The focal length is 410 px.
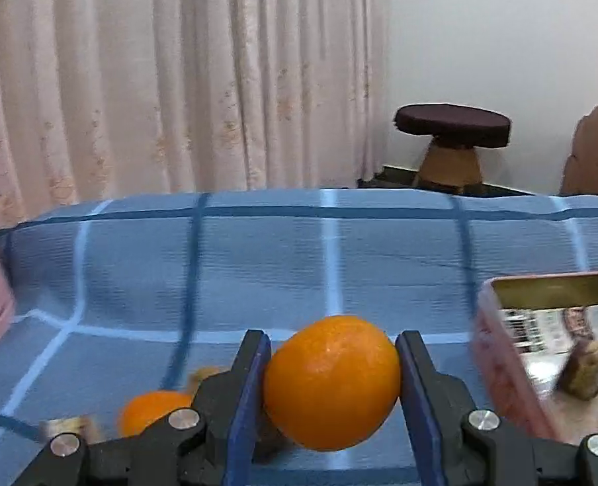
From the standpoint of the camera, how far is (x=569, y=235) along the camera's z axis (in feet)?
0.946

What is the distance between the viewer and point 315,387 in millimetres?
94

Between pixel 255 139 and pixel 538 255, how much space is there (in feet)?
4.267

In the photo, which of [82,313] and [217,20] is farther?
[217,20]

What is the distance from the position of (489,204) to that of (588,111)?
2.310m

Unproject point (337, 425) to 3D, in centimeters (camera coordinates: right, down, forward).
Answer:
(0.9, 4.5, 9.4)

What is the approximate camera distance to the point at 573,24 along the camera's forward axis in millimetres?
1682

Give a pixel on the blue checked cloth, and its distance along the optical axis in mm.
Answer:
(206, 258), 305 mm

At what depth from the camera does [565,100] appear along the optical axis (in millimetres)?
1922

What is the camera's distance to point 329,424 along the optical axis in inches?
3.68

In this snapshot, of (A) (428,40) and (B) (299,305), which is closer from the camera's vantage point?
(B) (299,305)

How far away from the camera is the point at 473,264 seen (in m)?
0.291

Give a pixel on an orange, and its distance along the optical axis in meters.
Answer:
(332,383), 0.094 meters

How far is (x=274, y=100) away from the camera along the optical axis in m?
1.546

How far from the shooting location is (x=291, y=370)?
0.319 ft

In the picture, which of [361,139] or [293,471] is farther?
[361,139]

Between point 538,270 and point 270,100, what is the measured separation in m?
1.389

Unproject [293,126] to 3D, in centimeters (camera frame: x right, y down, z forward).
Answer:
(-2.8, -50.1, 170.7)

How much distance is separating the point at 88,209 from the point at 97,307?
9.8cm
